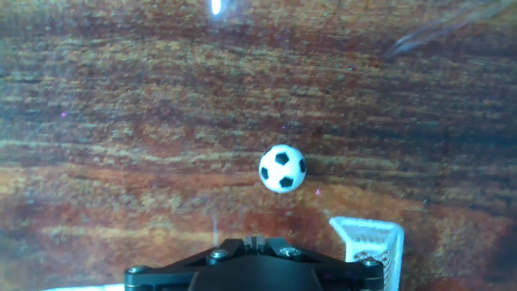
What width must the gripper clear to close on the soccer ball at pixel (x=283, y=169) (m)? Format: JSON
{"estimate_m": 0.036}

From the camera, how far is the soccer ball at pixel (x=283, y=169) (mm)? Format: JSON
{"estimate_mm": 269}

